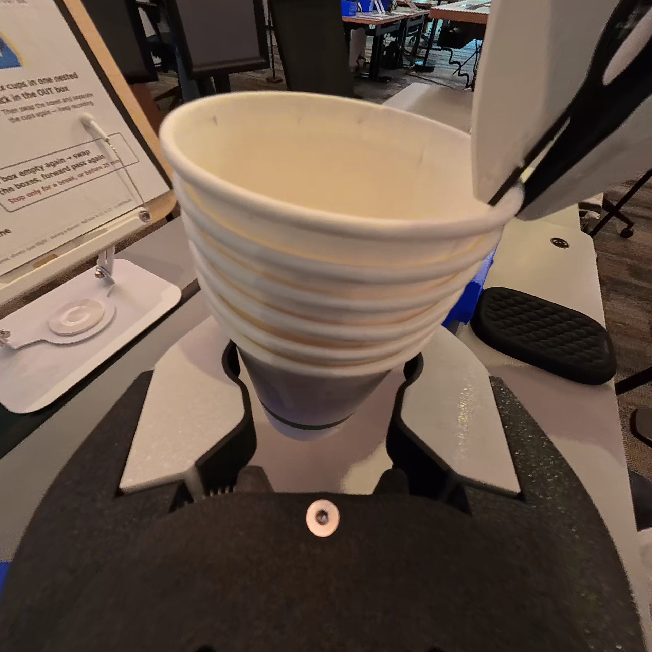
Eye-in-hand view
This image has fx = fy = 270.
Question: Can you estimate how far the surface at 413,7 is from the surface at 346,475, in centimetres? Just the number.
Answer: 611.8

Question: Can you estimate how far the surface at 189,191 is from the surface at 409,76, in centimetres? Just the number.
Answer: 610.1

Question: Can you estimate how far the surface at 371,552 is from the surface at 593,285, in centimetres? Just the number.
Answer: 64.8

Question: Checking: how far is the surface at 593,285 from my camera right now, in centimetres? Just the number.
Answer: 48.3

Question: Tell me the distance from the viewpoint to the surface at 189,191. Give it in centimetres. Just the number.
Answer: 5.3

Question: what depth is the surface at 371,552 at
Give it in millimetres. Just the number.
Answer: 45

